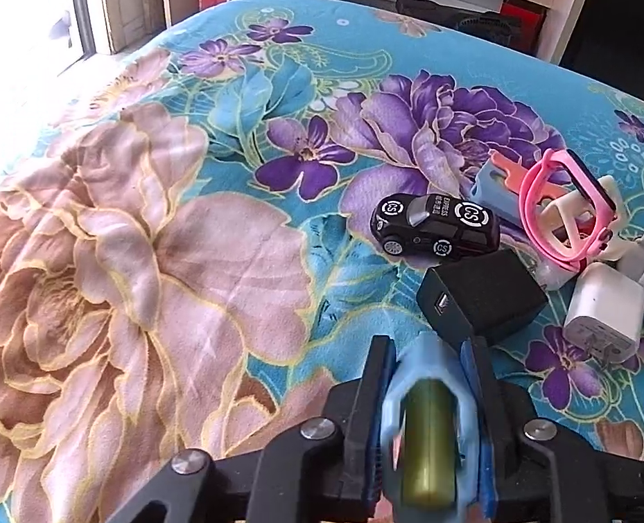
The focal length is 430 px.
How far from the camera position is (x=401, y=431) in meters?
0.093

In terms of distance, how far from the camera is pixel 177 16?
1237 mm

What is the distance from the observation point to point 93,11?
3.727 feet

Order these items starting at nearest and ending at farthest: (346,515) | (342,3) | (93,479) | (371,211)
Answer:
1. (346,515)
2. (93,479)
3. (371,211)
4. (342,3)

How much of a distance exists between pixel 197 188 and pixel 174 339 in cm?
9.7

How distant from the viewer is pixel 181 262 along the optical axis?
8.79 inches

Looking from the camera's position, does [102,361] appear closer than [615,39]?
Yes

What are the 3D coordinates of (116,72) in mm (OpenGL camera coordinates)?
(-201, 166, -336)

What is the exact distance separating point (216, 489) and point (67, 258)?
0.644 feet

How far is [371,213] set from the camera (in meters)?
0.253

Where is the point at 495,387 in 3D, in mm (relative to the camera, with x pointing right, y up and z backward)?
(40, -31, -92)

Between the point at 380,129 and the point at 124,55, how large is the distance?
1.357 m

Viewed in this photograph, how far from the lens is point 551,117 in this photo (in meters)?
0.316

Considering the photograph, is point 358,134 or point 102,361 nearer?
point 102,361

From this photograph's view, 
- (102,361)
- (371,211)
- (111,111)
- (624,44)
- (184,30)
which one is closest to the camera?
(102,361)

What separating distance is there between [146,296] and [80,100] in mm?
222

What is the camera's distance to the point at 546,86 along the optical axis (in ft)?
1.137

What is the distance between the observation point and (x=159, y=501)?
0.066 m

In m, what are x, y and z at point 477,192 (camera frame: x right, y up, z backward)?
(0.097, 0.044, -0.252)

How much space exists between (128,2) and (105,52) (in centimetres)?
19.5

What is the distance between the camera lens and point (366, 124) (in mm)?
299

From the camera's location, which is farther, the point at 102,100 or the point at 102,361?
the point at 102,100

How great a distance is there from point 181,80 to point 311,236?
0.648ft
